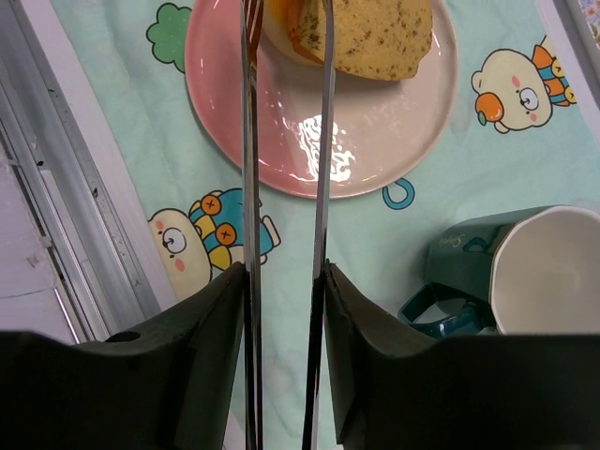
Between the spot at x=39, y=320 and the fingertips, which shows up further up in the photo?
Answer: The fingertips.
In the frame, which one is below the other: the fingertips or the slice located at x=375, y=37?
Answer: The fingertips.
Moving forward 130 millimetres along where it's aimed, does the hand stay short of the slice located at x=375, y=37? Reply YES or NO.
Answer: YES.
